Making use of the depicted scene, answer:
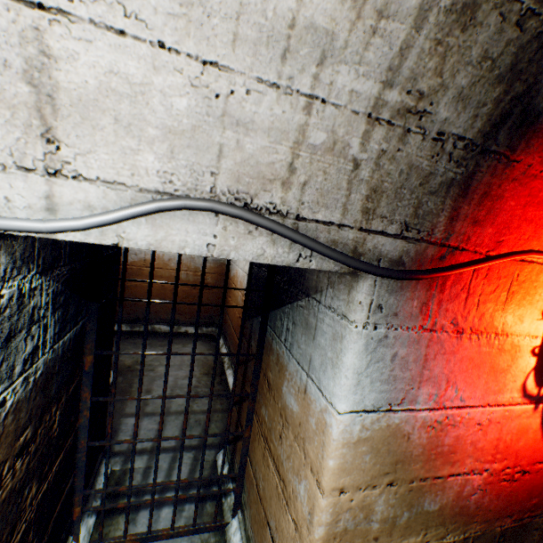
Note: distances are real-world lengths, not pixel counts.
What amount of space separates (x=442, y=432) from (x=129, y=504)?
2013 millimetres

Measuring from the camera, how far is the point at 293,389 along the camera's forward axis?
1459mm

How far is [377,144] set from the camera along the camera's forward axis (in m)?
0.84

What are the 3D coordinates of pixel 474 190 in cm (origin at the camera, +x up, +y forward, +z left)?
(28, 99, -71)

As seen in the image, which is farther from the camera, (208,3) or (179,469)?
(179,469)

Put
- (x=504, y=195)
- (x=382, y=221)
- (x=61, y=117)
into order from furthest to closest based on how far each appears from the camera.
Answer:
(x=504, y=195) > (x=382, y=221) > (x=61, y=117)

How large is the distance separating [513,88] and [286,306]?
129 cm

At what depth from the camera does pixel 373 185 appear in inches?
35.0

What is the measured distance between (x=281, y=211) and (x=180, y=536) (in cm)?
246

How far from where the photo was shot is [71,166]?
2.23 feet

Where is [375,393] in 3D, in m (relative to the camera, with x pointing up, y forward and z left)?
(-0.47, 1.08, -0.40)

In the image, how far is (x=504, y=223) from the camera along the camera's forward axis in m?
1.08

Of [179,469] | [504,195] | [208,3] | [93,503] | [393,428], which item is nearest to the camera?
[208,3]

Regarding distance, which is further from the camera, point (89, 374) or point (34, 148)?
point (89, 374)

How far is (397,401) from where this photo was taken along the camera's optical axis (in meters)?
1.12

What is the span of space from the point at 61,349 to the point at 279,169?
1300mm

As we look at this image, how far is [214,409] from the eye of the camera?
354 cm

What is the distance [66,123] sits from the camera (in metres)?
0.65

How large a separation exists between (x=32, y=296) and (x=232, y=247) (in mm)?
761

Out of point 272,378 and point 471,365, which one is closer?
point 471,365

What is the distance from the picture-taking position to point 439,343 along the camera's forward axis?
3.73 feet

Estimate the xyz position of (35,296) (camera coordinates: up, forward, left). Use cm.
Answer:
(-9, 103, 84)

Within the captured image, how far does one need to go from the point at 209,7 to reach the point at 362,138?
1.59ft
